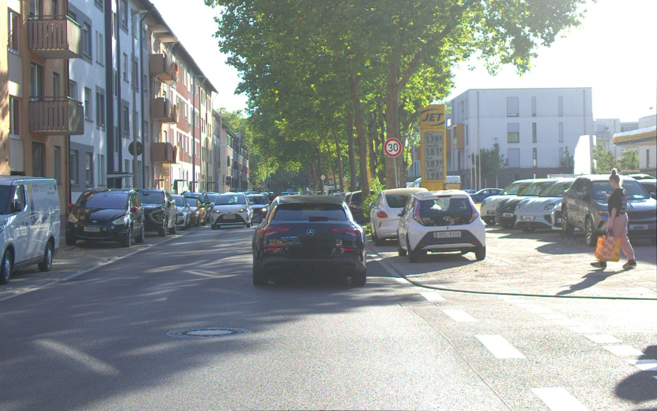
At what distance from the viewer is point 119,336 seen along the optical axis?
11.8 meters

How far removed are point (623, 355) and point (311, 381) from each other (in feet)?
9.89

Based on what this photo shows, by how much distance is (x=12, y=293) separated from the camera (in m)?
18.3

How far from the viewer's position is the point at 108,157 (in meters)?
54.2

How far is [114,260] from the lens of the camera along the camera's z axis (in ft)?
89.3

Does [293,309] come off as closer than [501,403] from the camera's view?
No

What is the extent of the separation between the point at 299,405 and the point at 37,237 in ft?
48.5

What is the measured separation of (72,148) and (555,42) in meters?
20.7

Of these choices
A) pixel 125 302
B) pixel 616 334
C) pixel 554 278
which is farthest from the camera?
pixel 554 278

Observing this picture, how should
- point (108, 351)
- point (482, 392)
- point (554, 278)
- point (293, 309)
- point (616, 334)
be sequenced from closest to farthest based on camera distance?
point (482, 392) < point (108, 351) < point (616, 334) < point (293, 309) < point (554, 278)

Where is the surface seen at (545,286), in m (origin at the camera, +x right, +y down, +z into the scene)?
(3.36, 1.29, 17.94)

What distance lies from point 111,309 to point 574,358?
275 inches

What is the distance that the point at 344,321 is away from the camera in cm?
1318

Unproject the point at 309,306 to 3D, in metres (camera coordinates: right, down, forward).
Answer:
(-0.22, 1.32, 14.94)

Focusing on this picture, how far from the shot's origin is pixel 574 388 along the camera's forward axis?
8.79m

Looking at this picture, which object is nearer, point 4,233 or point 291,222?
point 291,222

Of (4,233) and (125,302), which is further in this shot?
(4,233)

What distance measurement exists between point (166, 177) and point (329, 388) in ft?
220

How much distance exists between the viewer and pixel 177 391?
8591 millimetres

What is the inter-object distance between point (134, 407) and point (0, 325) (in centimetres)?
605

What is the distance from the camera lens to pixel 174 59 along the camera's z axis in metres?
72.5

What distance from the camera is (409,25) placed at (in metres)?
33.6

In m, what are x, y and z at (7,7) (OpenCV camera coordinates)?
(-9.86, -5.96, 36.22)
